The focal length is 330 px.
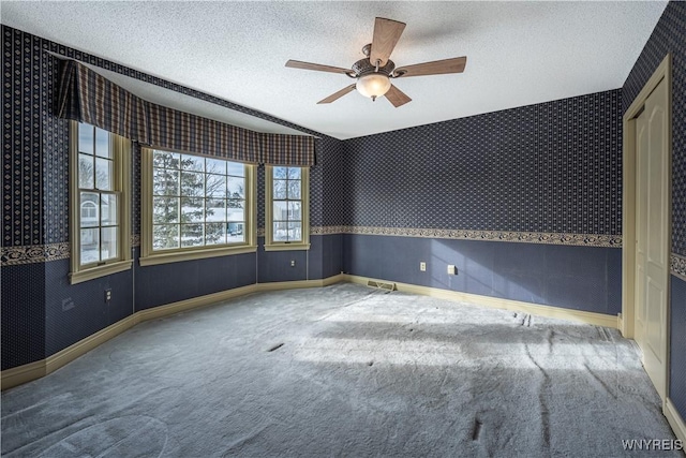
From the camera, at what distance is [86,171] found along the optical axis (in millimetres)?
3053

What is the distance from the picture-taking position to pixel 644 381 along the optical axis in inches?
93.6

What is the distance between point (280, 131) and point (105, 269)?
2.86 metres

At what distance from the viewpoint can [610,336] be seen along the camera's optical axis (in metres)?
3.25

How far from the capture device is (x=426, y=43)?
8.38ft

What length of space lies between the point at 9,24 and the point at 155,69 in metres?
0.94

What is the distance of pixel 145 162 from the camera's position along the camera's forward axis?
149 inches

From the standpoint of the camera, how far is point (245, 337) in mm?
3242

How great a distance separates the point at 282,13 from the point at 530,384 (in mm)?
3054

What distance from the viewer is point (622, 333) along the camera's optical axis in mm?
3283

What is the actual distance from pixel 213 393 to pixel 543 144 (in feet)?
13.8

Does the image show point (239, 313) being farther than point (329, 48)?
Yes

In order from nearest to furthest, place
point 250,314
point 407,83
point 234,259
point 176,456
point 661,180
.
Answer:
point 176,456 < point 661,180 < point 407,83 < point 250,314 < point 234,259

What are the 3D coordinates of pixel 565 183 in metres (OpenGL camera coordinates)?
(2.53, 0.51, -3.79)

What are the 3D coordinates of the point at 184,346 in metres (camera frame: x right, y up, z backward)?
(-1.43, -1.07, -3.02)

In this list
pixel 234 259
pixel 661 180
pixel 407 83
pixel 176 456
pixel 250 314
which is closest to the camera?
pixel 176 456

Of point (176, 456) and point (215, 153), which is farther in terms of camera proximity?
point (215, 153)

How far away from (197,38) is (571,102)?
3.83 metres

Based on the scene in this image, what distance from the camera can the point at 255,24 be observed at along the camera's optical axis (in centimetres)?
233

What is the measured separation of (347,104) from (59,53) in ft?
8.69

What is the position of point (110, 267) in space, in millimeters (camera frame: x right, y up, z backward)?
(-2265, -377, -3256)

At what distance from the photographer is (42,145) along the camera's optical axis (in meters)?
2.52
